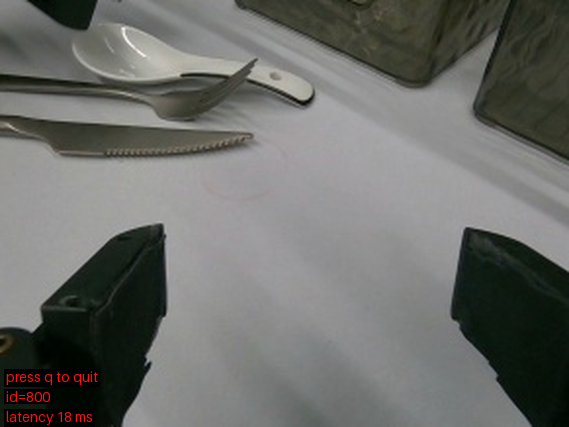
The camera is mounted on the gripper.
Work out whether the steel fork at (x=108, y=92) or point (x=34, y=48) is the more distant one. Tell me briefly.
Point (x=34, y=48), by depth.
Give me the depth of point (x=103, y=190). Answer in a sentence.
I'd estimate 189 mm.
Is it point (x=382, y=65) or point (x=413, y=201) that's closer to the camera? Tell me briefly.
Point (x=413, y=201), it seems.
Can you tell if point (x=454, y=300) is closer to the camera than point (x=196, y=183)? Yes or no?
yes
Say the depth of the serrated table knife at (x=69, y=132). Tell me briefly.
Roughly 209 mm.
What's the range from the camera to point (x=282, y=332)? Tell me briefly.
Looks like 143 mm.
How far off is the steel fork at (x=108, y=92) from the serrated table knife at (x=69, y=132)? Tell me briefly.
Close to 34 mm.
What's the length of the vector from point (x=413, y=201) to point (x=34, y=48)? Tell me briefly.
Approximately 257 mm.
